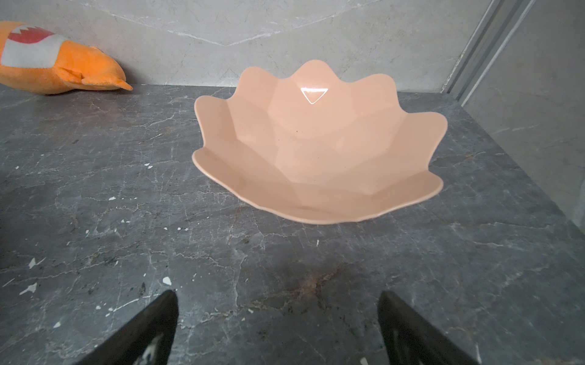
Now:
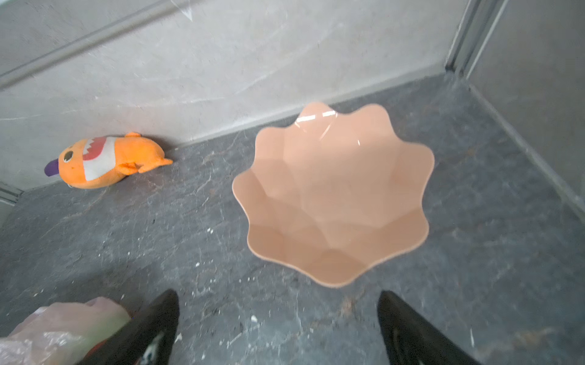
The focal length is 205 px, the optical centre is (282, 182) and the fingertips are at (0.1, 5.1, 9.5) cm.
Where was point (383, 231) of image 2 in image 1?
[375, 196]
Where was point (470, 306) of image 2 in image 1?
[475, 313]
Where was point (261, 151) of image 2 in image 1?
[244, 87]
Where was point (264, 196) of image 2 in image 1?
[233, 136]
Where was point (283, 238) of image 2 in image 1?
[245, 182]
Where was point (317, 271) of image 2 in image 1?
[283, 212]
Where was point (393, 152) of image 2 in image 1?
[395, 122]
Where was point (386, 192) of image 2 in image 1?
[382, 161]
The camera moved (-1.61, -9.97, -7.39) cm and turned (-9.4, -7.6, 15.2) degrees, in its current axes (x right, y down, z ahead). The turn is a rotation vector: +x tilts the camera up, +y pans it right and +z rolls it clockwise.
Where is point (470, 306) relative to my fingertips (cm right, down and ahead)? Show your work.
Same point in image 1: (475, 313)
Lens distortion: small
With the camera's turn undone = (475, 313) rotated by (9.4, 7.6, -15.2) degrees = (543, 225)
Shift in y = 225 − 306 = -81 px
Pixels from centre = 225 − 182 = 43 px
Depth = (focal length × move down − pixels from centre × move ahead) ÷ shift = (205 × (-9.97) − 43 × (-7.39)) ÷ (-81) = (-2043.85 − (-317.77)) ÷ (-81) = -1726.08 ÷ (-81) = 21.3 cm
Right of the camera ≈ 19.7 cm
Down from the camera ≈ 12.0 cm
From the fingertips = (right, down, depth) − fingertips = (19.7, 12.0, 21.3) − (0.1, 5.1, 9.5) = (19.6, 6.9, 11.8) cm
Between the fingers? no
